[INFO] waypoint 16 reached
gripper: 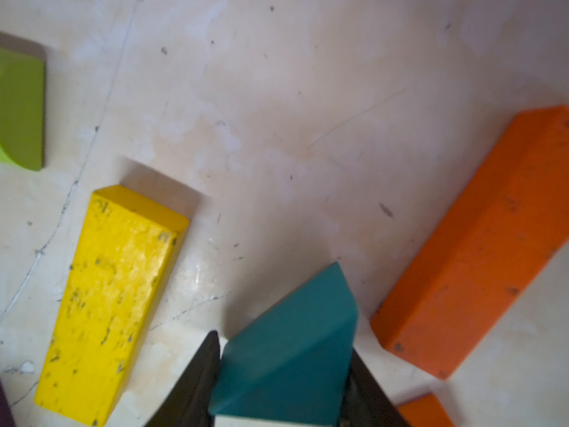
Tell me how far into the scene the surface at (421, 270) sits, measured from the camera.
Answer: Approx. 3.7 inches
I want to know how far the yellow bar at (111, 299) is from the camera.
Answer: Approx. 3.1 inches
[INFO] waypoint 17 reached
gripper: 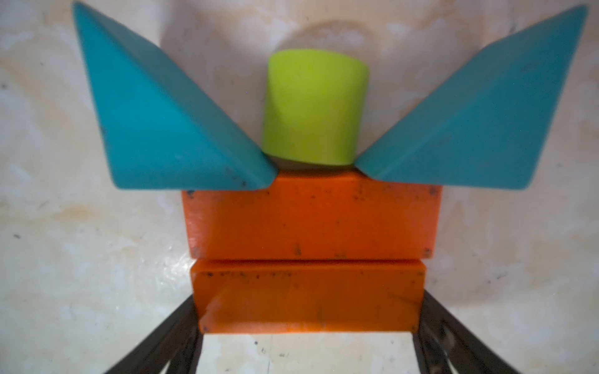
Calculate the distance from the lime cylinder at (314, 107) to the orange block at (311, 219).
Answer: Approx. 1.4 inches
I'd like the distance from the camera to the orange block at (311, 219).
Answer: Approx. 2.9 inches
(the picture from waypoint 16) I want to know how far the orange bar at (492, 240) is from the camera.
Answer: Approx. 3.4 inches
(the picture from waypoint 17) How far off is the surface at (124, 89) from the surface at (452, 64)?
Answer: Approx. 4.1 inches
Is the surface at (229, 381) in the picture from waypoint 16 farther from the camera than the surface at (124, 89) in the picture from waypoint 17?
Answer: Yes
